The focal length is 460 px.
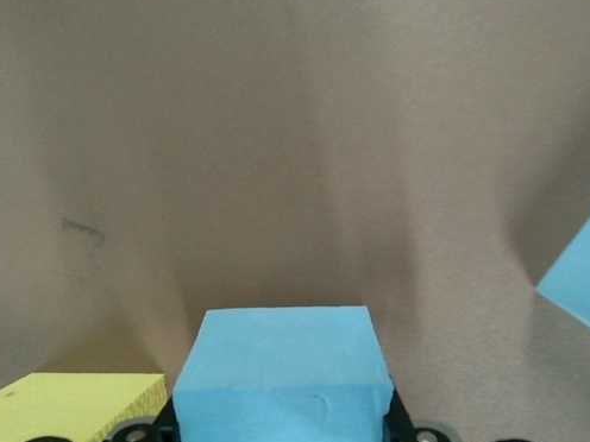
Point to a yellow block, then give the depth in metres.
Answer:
[46,416], 0.163 metres

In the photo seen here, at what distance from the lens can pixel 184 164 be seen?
0.191m

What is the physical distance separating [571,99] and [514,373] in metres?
0.107

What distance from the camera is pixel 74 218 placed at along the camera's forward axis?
200 mm

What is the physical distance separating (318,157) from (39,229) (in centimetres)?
12.4

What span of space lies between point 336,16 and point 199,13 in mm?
54

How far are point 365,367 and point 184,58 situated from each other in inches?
5.41

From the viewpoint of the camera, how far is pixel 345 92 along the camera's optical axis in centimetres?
17.9

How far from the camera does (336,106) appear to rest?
0.590 feet

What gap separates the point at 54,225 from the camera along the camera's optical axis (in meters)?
0.202

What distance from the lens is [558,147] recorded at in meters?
0.168

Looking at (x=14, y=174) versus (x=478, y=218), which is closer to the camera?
(x=478, y=218)

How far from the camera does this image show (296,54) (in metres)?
0.181

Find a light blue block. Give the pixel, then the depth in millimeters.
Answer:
(282, 405), 128 millimeters

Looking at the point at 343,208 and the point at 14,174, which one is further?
the point at 14,174

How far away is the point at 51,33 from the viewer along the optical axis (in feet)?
0.646

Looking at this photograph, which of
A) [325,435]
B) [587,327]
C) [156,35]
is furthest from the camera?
[156,35]

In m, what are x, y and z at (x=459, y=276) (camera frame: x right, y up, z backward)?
(0.064, -0.022, -0.176)

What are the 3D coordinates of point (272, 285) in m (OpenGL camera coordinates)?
(-0.009, -0.026, -0.188)
